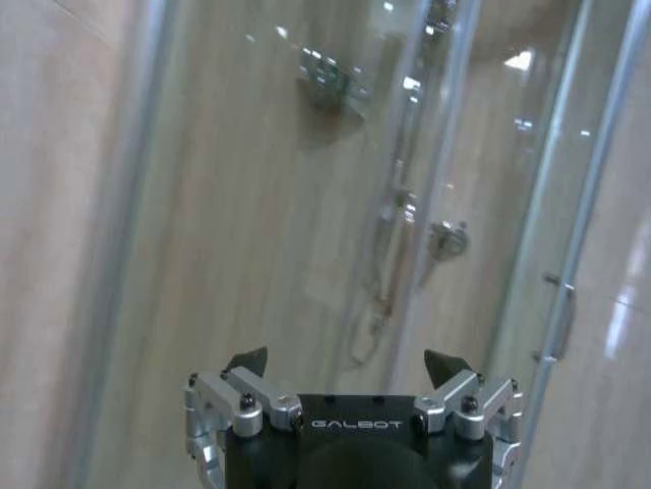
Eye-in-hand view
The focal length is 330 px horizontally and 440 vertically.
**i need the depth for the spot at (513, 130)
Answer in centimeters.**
Around 101.8 cm.

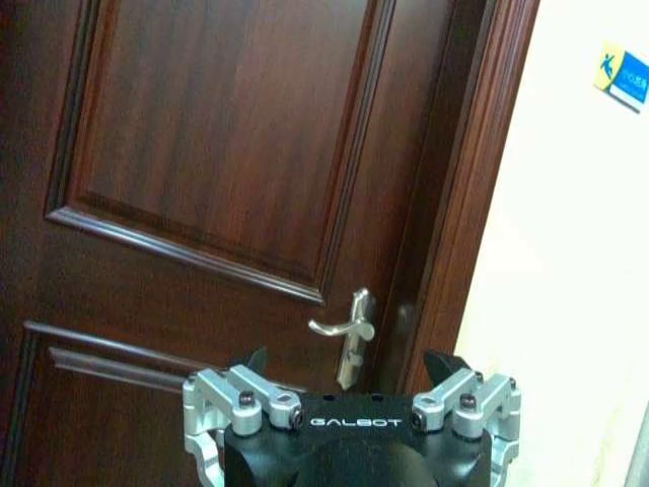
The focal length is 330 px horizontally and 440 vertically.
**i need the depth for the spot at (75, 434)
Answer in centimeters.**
Around 49.8 cm.

